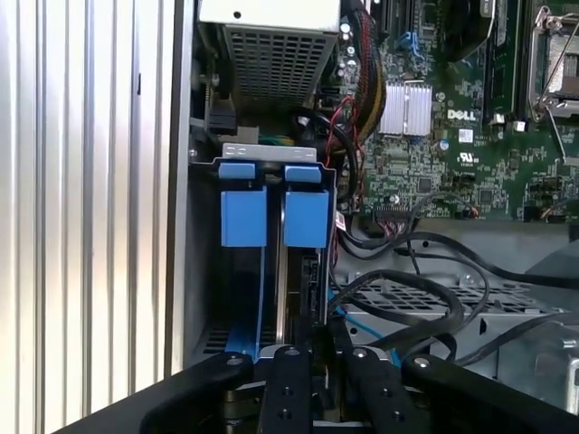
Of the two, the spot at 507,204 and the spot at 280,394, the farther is the spot at 507,204.
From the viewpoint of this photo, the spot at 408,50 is 307 millimetres away.
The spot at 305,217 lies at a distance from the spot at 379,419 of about 104 millimetres.
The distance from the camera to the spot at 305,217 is 169 millimetres.
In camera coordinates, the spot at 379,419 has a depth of 75 millimetres.
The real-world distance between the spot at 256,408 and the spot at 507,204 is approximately 316 millimetres.
